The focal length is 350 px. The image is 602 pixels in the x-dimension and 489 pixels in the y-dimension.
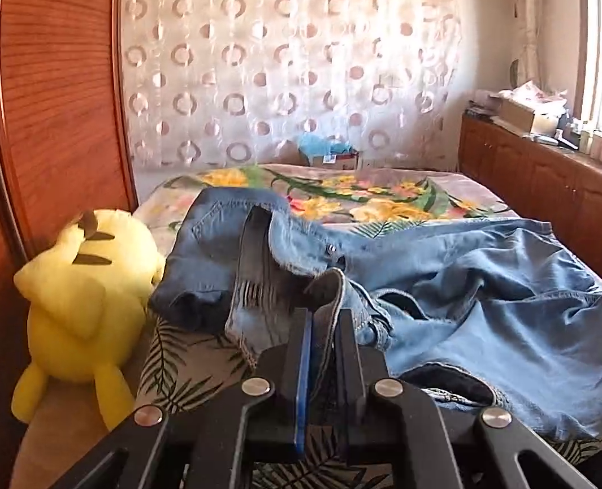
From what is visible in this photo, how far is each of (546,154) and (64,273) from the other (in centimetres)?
195.1

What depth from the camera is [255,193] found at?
1.769ft

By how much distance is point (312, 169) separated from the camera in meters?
1.574

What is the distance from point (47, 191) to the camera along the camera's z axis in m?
0.685

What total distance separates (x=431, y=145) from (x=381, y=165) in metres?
0.388

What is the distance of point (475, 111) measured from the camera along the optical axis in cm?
203.8

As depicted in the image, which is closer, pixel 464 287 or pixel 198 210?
pixel 464 287

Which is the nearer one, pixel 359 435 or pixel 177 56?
pixel 359 435

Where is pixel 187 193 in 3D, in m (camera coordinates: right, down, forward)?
(-0.428, -0.191, 1.265)

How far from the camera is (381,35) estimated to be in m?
1.842

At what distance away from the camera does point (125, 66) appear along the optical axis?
176.0 centimetres

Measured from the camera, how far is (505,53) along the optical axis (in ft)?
6.319

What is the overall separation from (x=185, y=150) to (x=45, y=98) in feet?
4.805

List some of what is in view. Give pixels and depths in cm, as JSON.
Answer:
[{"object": "flowered cover", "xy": [366, 194], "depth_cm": 138.1}, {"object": "yellow plush toy", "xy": [83, 302], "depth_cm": 47.2}]

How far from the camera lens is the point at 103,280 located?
547 millimetres

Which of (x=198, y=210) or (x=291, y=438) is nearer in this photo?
(x=291, y=438)

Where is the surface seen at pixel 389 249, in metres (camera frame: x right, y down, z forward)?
(0.116, 0.006, 0.451)

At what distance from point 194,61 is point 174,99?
259 mm
